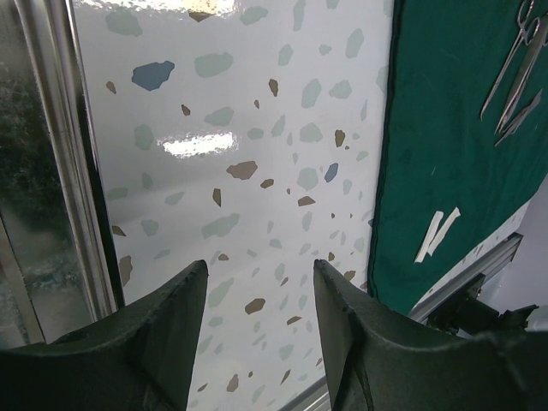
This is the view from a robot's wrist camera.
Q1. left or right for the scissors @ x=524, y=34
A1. right

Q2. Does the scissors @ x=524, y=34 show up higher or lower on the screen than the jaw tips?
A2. higher

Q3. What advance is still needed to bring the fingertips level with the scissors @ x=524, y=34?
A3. 11.6 in

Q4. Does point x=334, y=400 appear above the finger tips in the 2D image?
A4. no

